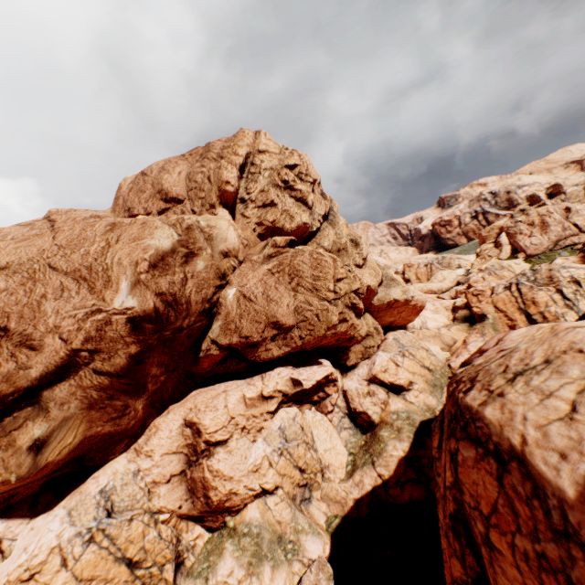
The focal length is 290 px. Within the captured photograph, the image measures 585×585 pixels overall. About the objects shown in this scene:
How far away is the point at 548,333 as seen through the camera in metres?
8.88

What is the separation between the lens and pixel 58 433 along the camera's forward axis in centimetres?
1512

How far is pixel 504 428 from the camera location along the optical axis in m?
7.20

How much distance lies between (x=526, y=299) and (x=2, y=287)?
41.5 meters

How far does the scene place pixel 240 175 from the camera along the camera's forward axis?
2808cm

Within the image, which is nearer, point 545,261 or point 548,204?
point 545,261

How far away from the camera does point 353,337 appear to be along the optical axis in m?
29.6

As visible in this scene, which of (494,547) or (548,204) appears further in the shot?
(548,204)

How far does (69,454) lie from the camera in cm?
1563

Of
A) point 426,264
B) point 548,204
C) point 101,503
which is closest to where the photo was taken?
point 101,503

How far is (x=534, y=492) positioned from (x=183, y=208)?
95.4 ft

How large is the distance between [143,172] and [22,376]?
76.9 ft

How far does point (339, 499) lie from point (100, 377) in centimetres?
1833

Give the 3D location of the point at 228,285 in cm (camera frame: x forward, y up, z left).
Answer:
(2338, 55, 508)

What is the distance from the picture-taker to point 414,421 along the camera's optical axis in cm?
2380

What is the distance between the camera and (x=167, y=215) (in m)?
20.4

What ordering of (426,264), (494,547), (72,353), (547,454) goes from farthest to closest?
(426,264) → (72,353) → (494,547) → (547,454)

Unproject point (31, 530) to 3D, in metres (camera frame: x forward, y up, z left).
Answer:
(15.83, -12.89, 14.12)

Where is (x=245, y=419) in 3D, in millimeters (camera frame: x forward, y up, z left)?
(21641, -9366, 3483)

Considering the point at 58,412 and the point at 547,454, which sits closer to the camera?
the point at 547,454

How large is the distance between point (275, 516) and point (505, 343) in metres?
18.3

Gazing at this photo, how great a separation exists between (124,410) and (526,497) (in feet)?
63.4

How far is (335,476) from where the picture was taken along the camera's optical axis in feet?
78.1
